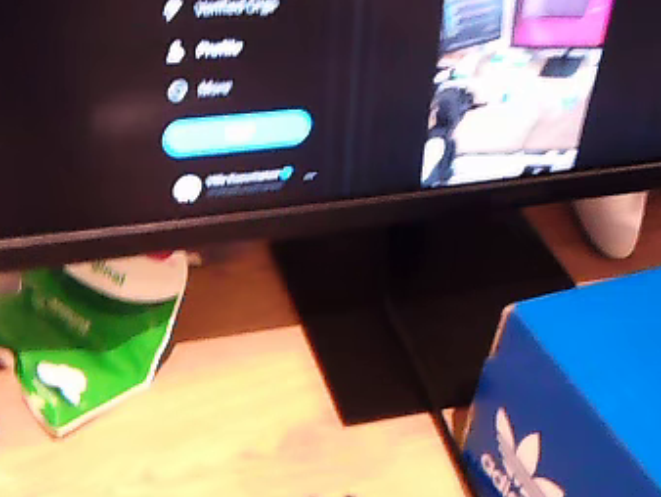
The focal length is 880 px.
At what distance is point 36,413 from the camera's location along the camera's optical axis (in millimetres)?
480

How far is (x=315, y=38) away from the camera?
0.382 m

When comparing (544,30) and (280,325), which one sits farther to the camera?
(280,325)

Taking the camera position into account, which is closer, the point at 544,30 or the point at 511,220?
the point at 544,30

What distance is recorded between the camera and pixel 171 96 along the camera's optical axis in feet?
1.228

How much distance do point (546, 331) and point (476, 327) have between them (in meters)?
0.164

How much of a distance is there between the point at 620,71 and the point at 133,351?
30.4cm

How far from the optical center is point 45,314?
0.530 metres

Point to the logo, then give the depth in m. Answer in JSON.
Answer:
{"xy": [519, 474], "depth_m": 0.422}

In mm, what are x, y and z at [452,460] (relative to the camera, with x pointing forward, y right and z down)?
(482, 68, 118)

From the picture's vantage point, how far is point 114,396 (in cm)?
49.8

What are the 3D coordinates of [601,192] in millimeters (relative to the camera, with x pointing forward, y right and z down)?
(479, 143, -29)

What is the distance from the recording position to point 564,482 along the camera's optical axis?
1.260ft

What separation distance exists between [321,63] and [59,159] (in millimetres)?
118

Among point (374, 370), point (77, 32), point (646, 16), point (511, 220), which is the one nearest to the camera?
point (77, 32)

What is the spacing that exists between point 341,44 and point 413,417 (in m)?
0.225

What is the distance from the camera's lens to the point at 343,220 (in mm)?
434

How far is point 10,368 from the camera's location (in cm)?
51.1
